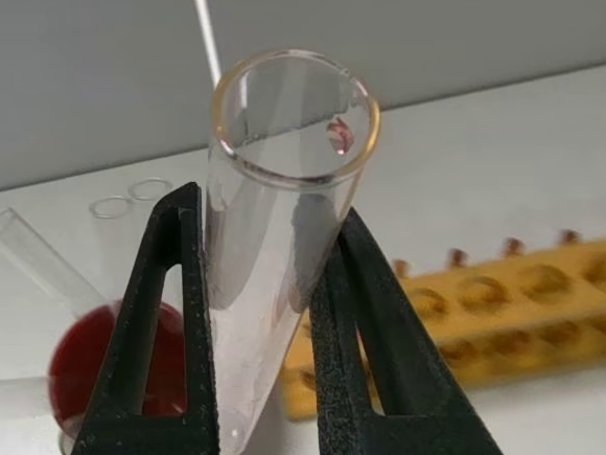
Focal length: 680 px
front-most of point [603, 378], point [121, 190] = Point [603, 378]
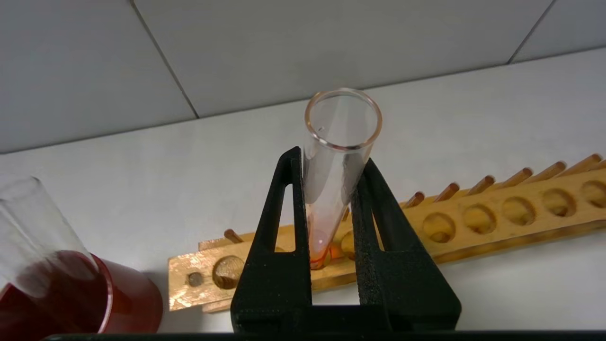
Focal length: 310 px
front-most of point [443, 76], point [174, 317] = Point [174, 317]
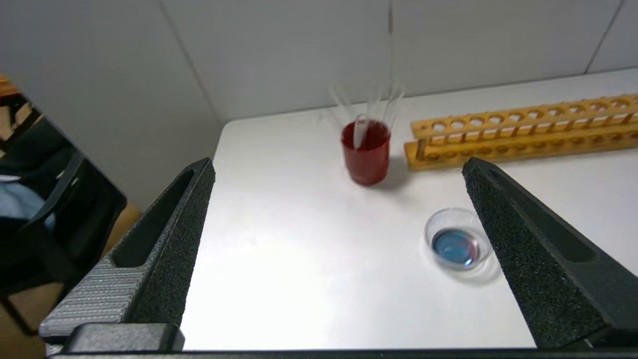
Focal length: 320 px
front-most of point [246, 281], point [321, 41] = Point [246, 281]
